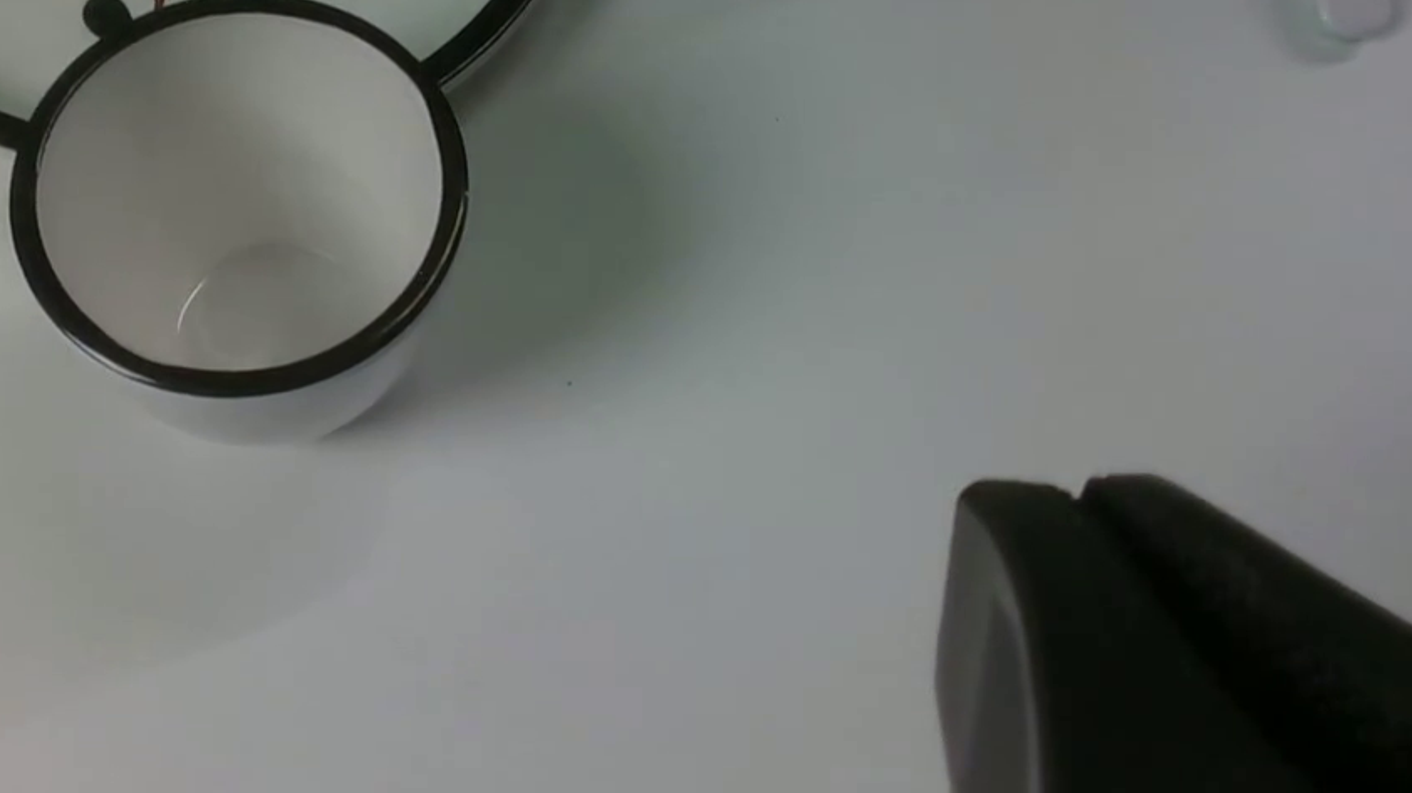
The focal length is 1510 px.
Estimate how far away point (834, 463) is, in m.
0.321
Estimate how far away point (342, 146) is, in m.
0.295
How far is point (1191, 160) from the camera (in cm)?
35.9
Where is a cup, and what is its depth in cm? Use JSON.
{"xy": [238, 171], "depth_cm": 30.5}
